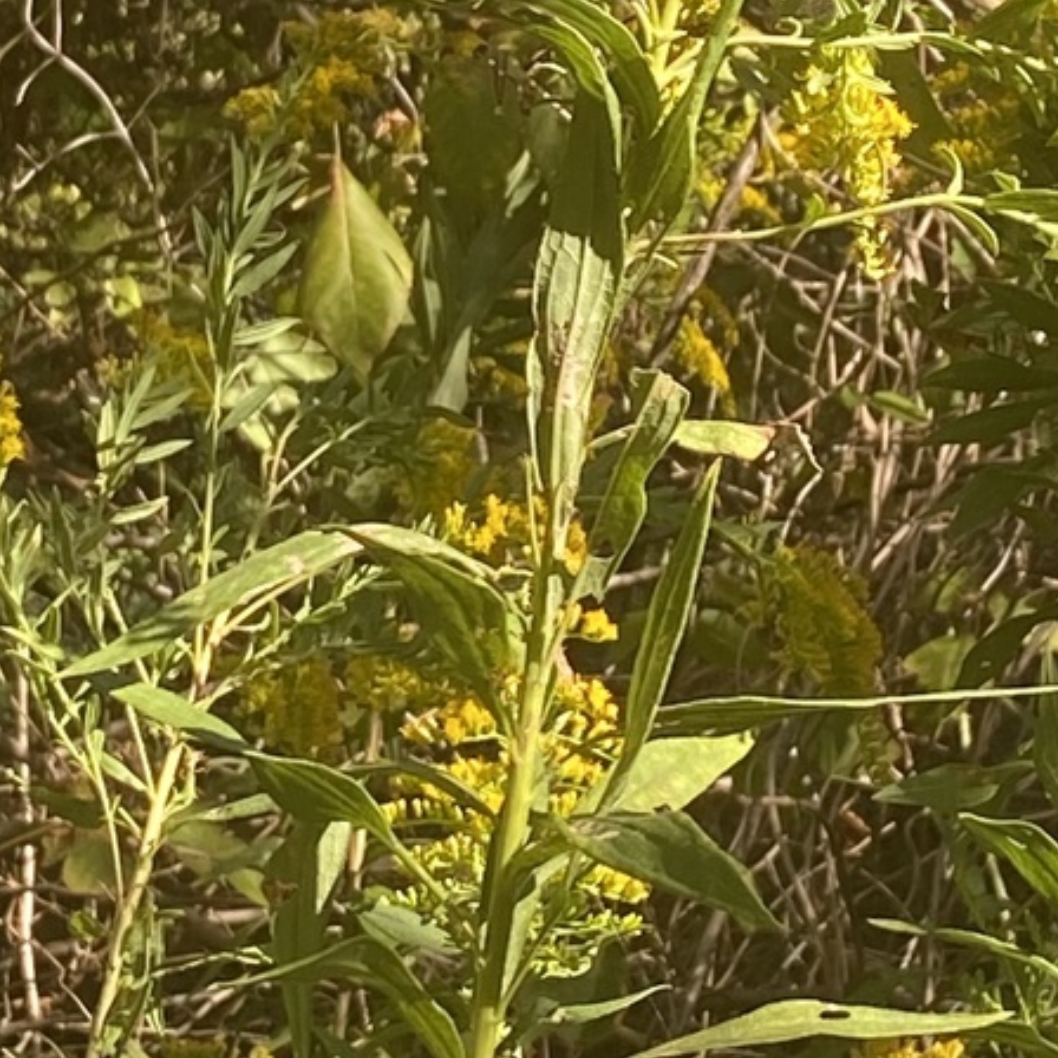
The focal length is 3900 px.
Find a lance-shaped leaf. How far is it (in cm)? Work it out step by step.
Location: (355, 275)
Opposite edges: (341, 157), (360, 371)
Apparent size = √((360 - 341)² + (371 - 157)²) = 215 px
Real size ≈ 6.3 cm
Distance from the camera = focal length · real size / apparent size = 3900 · 6.3 / 215 = 114.3 cm
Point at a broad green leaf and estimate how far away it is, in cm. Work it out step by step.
Location: (575, 298)
Opposite edges: (556, 534), (593, 100)
Apparent size = √((593 - 556)² + (534 - 100)²) = 436 px
Real size ≈ 9.2 cm
Distance from the camera = focal length · real size / apparent size = 3900 · 9.2 / 436 = 82.3 cm
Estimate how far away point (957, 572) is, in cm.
129.5
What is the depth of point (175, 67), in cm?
140.0
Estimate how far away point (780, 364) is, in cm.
134.9
